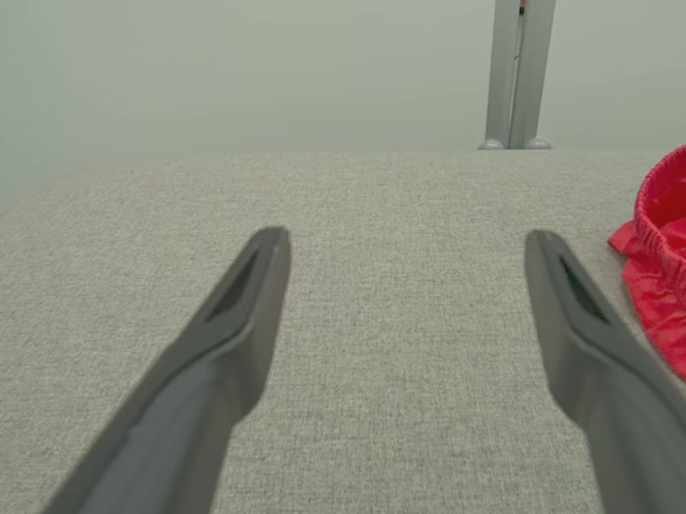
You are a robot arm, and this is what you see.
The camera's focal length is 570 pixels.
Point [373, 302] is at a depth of 29.7 centimeters.
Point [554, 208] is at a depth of 36.4 centimeters.
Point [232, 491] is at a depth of 22.3 centimeters.
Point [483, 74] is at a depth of 72.8 centimeters.
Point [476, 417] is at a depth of 23.6 centimeters.
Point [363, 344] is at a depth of 27.4 centimeters.
